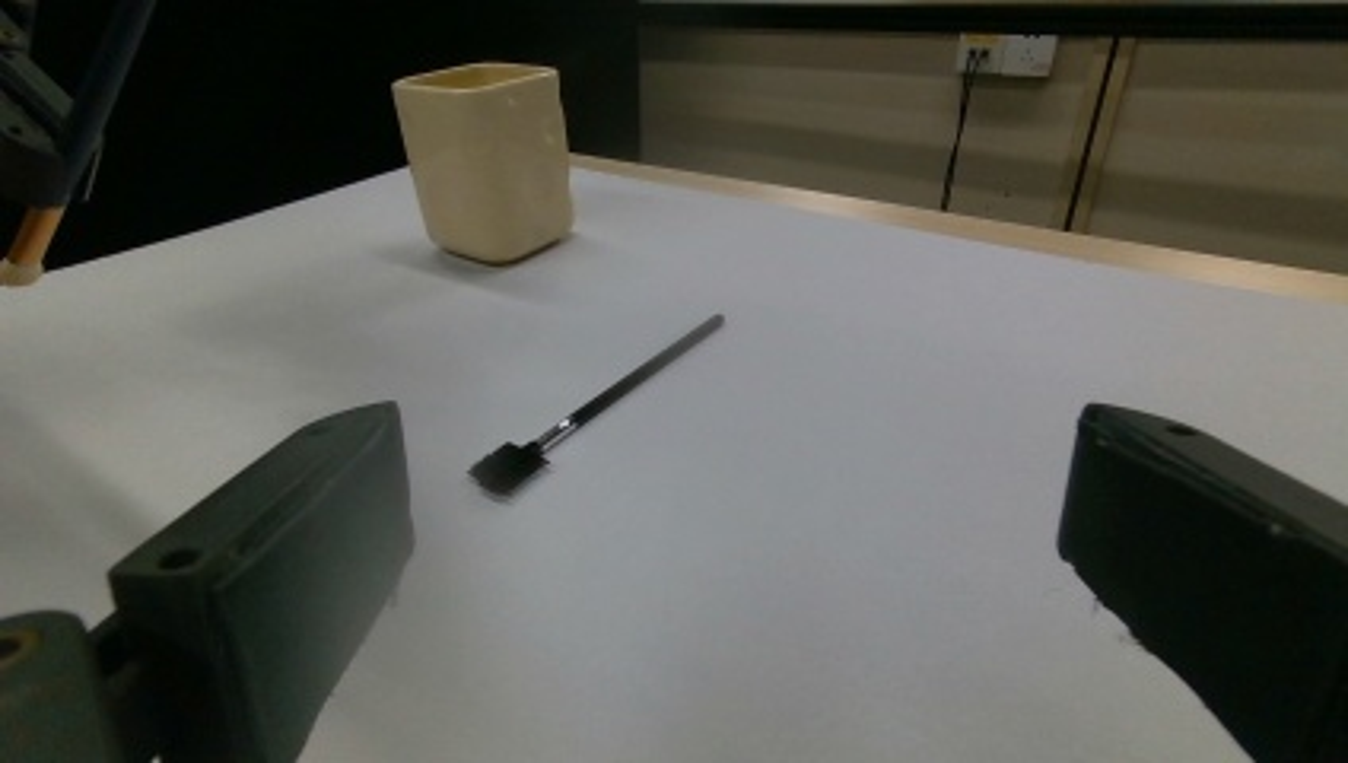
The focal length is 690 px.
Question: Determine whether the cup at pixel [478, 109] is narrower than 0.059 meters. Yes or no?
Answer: No.

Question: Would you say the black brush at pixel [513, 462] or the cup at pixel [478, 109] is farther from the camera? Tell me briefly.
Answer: Probably the cup.

